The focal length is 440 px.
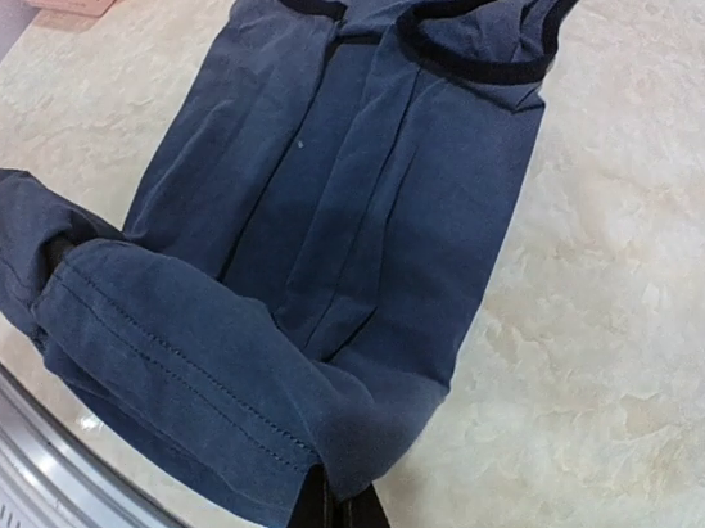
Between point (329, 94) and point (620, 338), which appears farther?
point (329, 94)

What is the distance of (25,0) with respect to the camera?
0.412 metres

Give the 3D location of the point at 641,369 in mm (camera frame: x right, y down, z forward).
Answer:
(189, 69, 238)

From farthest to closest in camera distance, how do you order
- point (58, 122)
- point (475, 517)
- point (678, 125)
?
point (58, 122)
point (678, 125)
point (475, 517)

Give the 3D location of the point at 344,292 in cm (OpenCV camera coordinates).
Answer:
(-0.5, 1.7, 26.5)

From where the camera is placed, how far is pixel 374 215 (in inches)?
10.91

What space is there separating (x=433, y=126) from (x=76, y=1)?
42.8 centimetres

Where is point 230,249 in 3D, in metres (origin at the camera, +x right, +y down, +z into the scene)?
(-0.080, -0.009, 0.281)

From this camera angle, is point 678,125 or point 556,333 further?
point 678,125

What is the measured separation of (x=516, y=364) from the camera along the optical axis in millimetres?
251

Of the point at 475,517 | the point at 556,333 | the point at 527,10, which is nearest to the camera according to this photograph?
the point at 475,517

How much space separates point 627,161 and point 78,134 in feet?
1.531

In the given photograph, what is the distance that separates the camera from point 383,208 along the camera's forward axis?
10.93 inches

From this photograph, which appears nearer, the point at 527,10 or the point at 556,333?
the point at 556,333

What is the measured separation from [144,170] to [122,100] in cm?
9.0

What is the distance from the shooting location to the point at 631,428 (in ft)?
0.751

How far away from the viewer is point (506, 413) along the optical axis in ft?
0.799

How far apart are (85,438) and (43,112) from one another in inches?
13.05

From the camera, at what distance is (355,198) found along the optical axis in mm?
281

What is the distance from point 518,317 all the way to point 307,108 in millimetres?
204

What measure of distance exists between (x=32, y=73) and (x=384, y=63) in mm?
415

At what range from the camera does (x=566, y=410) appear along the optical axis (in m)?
0.239

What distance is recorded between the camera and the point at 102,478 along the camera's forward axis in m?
0.257
